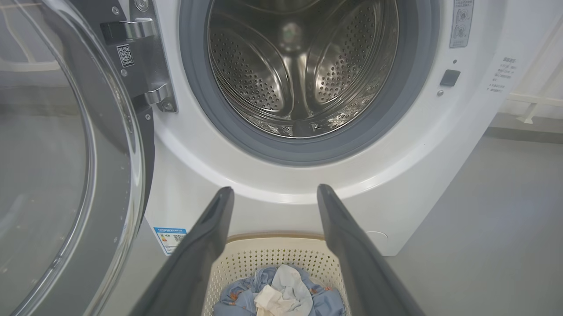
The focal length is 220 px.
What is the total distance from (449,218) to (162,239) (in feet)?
2.604

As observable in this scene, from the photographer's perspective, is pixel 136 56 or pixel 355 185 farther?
pixel 355 185

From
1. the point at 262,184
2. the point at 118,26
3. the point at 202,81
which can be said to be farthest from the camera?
the point at 262,184

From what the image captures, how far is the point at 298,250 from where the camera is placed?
1.471 ft

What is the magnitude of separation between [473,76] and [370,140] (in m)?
0.155

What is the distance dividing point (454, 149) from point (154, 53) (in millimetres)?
438

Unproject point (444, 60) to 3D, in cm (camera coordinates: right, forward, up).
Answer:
(21.3, 27.2, 12.0)

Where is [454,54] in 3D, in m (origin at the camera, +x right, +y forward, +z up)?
(0.223, 0.266, 0.127)

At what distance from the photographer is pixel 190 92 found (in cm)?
28.2

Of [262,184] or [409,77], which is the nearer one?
[409,77]

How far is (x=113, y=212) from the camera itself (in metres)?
0.202

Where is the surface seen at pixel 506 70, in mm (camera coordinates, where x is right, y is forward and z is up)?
(295, 264, 109)

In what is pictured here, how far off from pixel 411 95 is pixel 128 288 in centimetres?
63.0

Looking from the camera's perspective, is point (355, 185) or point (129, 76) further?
point (355, 185)

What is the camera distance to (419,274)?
506 millimetres

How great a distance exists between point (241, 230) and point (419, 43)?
41.6cm

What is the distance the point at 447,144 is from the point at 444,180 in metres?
0.081

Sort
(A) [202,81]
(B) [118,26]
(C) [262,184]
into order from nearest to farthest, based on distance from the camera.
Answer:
(B) [118,26] < (A) [202,81] < (C) [262,184]

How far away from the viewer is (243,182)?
37.7cm

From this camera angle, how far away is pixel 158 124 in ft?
0.986

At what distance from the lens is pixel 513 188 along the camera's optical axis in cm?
79.5

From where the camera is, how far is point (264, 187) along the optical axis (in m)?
0.386

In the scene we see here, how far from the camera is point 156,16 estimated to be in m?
0.228
